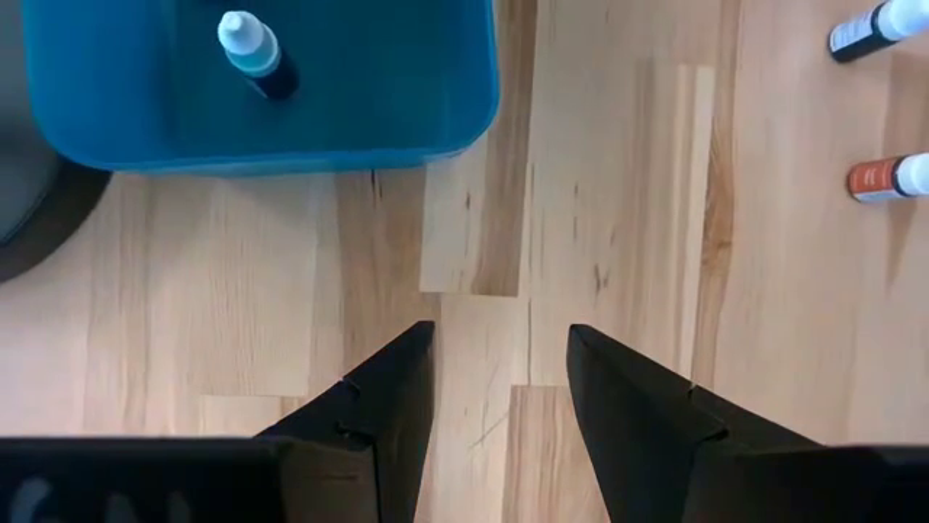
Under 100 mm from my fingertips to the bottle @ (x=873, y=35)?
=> no
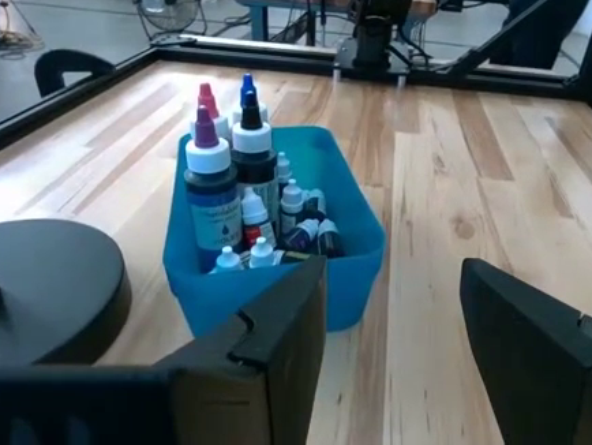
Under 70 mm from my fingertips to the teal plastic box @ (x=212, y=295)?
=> no
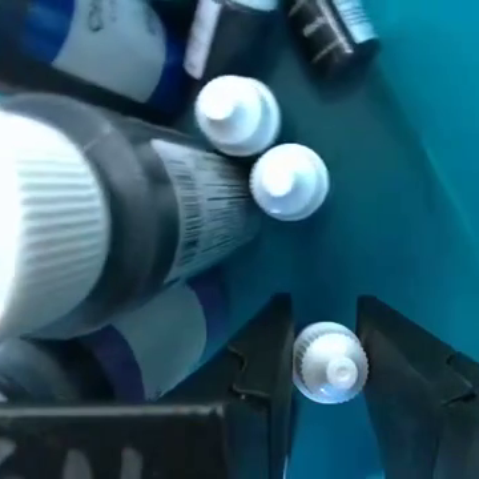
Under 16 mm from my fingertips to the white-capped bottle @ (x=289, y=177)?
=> no
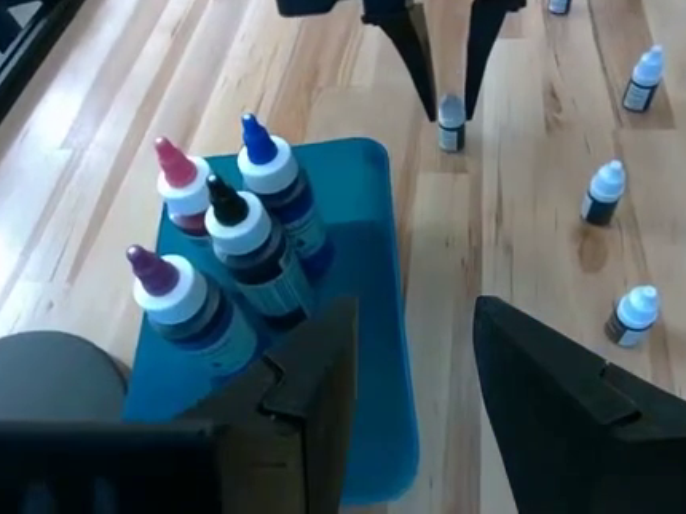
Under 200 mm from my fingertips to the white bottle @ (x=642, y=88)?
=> no
